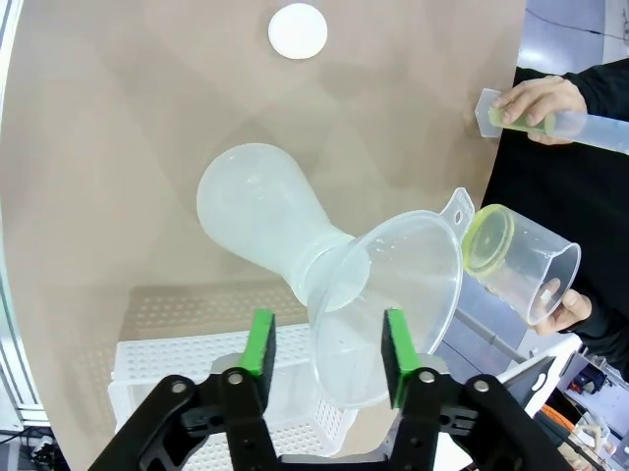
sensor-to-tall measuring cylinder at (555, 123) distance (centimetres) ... 30.2
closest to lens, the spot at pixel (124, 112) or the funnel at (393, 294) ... funnel at (393, 294)
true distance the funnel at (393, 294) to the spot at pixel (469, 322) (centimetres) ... 195.8
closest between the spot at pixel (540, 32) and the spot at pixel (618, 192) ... spot at pixel (618, 192)
